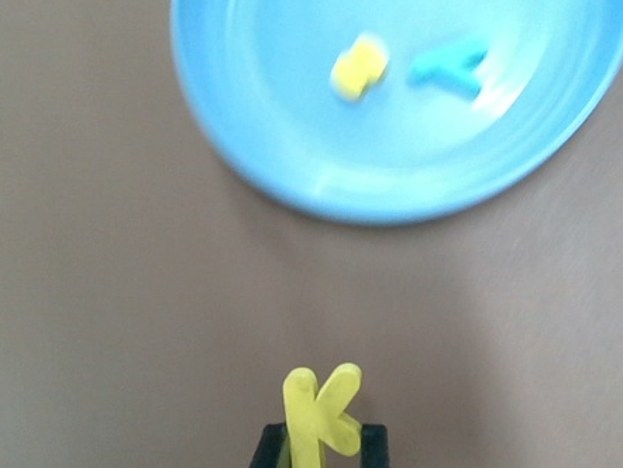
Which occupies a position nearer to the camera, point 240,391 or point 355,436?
point 355,436

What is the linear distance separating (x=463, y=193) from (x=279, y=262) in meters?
0.092

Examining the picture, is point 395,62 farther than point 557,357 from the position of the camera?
Yes

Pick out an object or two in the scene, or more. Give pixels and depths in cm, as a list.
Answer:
- blue plate [240, 144]: 24.5 cm

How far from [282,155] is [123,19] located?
123mm

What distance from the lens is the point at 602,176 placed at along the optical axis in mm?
220

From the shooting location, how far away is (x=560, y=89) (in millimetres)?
213

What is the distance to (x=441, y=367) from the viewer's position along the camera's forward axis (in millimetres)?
232

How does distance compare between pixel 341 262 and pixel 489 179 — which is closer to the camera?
pixel 489 179

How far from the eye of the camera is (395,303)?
240 mm

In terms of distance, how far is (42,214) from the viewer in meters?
0.295

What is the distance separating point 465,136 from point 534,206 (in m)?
0.042

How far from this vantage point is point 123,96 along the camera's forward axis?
28.8 cm

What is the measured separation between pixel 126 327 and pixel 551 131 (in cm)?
21.5

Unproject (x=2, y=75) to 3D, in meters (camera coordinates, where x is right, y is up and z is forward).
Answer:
(-0.165, 0.085, 0.309)

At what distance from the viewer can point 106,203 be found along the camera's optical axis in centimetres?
28.5

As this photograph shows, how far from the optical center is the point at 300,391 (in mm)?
149

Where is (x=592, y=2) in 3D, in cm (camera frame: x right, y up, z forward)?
(11.4, 9.4, 21.3)
